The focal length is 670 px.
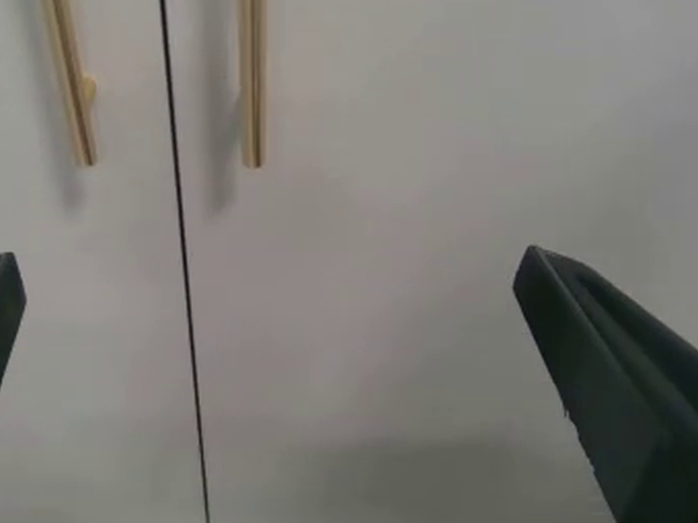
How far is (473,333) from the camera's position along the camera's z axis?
457mm

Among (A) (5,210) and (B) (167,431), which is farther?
(B) (167,431)

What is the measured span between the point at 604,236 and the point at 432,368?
0.138 m

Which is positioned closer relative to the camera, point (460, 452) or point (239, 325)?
point (239, 325)

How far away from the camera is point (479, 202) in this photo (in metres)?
0.384

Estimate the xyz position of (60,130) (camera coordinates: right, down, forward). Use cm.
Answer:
(-14.2, -6.6, 31.6)

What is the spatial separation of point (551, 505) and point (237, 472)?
0.942ft

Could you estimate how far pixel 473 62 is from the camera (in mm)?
328

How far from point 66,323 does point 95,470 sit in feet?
0.587

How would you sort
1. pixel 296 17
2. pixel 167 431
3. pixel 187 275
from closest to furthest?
pixel 296 17, pixel 187 275, pixel 167 431

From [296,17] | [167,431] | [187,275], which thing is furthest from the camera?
[167,431]

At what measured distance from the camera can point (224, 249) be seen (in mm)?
381

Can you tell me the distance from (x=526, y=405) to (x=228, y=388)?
21.9 centimetres

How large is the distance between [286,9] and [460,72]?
0.289 ft

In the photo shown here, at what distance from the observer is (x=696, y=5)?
32.8 centimetres

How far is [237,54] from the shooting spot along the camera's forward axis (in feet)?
1.008

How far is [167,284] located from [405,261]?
142mm

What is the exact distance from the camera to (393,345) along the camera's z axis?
45.6 cm

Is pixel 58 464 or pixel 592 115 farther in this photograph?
pixel 58 464

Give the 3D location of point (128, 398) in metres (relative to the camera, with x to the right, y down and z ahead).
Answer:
(-0.158, 0.099, 0.459)

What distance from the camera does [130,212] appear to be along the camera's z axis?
0.354m

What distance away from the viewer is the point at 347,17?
0.304m

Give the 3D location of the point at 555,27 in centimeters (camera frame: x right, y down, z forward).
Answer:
(8.9, -10.3, 32.4)
